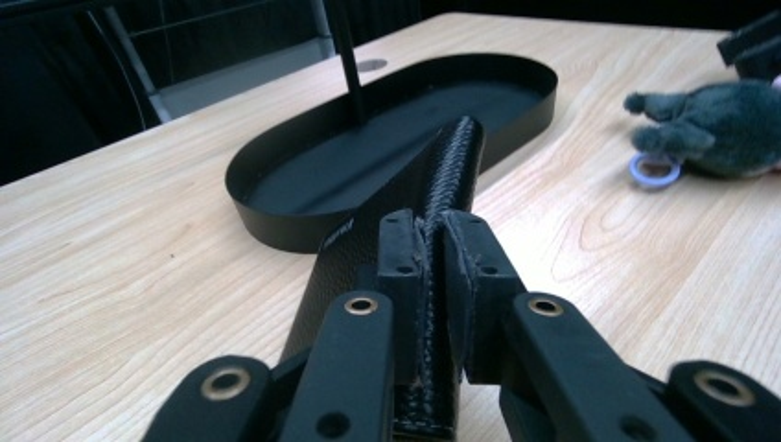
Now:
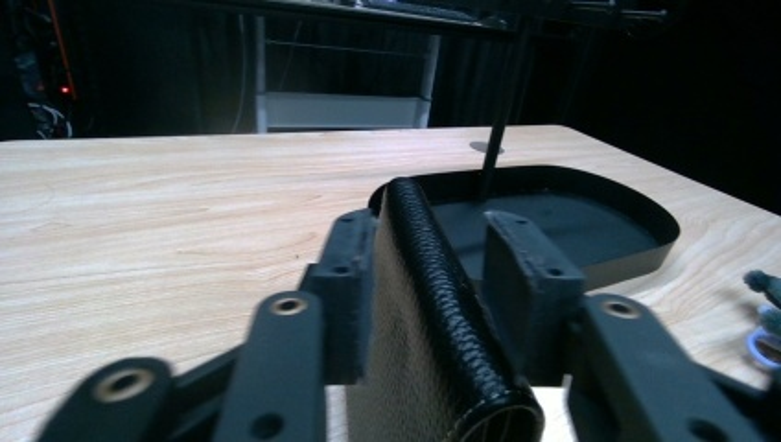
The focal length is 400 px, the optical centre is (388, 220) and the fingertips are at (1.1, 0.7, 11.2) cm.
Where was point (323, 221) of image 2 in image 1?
[199, 208]
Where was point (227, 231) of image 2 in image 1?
[94, 257]
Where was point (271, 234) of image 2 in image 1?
[144, 242]
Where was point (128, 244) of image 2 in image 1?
out of view
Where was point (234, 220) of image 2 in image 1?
[102, 242]
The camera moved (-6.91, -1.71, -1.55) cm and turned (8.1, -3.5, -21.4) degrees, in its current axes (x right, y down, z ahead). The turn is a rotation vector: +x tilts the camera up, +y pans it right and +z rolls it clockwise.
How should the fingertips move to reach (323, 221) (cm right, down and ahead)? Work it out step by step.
Same point in image 1: (199, 208)
Lens distortion: small
With the camera's turn undone = (199, 208) rotated by (-8.1, 3.5, 21.4) degrees = (235, 201)
Parallax in x = 235 − 323 = -88 px
Pixels from centre = 235 − 388 = -153 px
Depth = (focal length × move right − pixels from centre × move ahead) ÷ parallax = (400 × (-6.91) − (-153) × (-1.55)) ÷ (-88) = (-2764 − 237.15) ÷ (-88) = -3001.15 ÷ (-88) = 34.1 cm
Right of the camera = (x − centre x) × depth ÷ focal length = (323 − 388) × 34.1 ÷ 400 = -5.5 cm
Down from the camera = (y − centre y) × depth ÷ focal length = (221 − 220) × 34.1 ÷ 400 = 0.1 cm
From the fingertips = (right, down, depth) − fingertips = (-5.5, 0.1, 34.1) − (1.1, 0.7, 11.2) = (-6.6, -0.6, 22.9) cm
If I closed now, would that point be between the fingertips? no
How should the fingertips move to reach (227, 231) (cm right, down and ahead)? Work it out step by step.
Same point in image 1: (94, 257)
Lens distortion: small
With the camera's turn undone = (94, 257) rotated by (-8.1, 3.5, 21.4) degrees = (125, 208)
Parallax in x = 125 − 227 = -102 px
Pixels from centre = 125 − 388 = -263 px
Depth = (focal length × move right − pixels from centre × move ahead) ÷ parallax = (400 × (-6.91) − (-263) × (-1.55)) ÷ (-102) = (-2764 − 407.65) ÷ (-102) = -3171.65 ÷ (-102) = 31.1 cm
Right of the camera = (x − centre x) × depth ÷ focal length = (227 − 388) × 31.1 ÷ 400 = -12.5 cm
Down from the camera = (y − centre y) × depth ÷ focal length = (231 − 220) × 31.1 ÷ 400 = 0.9 cm
From the fingertips = (right, down, depth) − fingertips = (-12.5, 0.9, 31.1) − (1.1, 0.7, 11.2) = (-13.6, 0.2, 19.9) cm
If I closed now, would that point be between the fingertips? no
